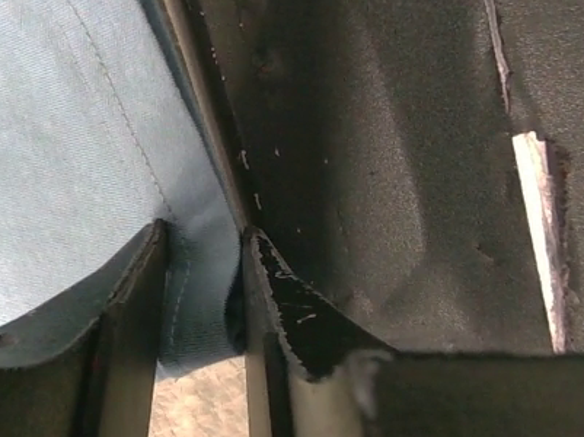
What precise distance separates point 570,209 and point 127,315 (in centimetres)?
9.5

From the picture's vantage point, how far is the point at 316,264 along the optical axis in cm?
14.5

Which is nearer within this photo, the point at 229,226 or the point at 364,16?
the point at 364,16

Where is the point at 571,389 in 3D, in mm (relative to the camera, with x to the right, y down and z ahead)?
(16, 10, 35)

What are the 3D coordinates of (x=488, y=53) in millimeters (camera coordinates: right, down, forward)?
(41, -35, 121)

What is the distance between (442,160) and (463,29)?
0.093 feet

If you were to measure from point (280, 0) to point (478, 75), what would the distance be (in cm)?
4.5

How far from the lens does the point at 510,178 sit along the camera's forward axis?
0.129 m

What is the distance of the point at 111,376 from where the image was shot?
0.265ft

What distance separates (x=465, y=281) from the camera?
139 mm

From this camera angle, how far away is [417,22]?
0.398 ft

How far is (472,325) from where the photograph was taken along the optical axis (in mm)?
142

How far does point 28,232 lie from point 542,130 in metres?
0.133

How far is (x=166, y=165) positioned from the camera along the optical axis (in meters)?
0.143

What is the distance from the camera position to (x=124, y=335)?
3.55 inches

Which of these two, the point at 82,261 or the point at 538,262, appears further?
the point at 82,261

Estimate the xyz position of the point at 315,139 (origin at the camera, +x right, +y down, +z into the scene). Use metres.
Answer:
(0.005, -0.019, 0.134)

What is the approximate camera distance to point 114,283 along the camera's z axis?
100 millimetres

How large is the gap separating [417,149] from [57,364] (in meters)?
0.093

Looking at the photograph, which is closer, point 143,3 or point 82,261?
point 143,3

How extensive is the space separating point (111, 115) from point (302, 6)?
0.055 meters
